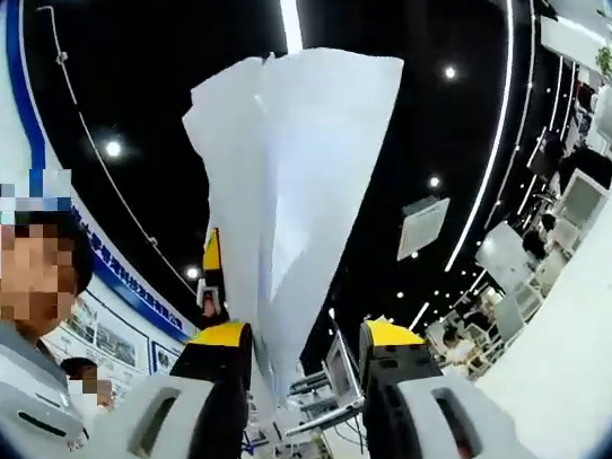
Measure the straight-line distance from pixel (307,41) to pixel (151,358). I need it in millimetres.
Around 3132 millimetres.
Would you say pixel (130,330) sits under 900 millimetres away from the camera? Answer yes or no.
No
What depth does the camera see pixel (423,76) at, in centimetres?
Somewhere near 211.1 centimetres.
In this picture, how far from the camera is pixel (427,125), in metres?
2.578 metres or so.
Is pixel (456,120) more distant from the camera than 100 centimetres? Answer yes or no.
Yes
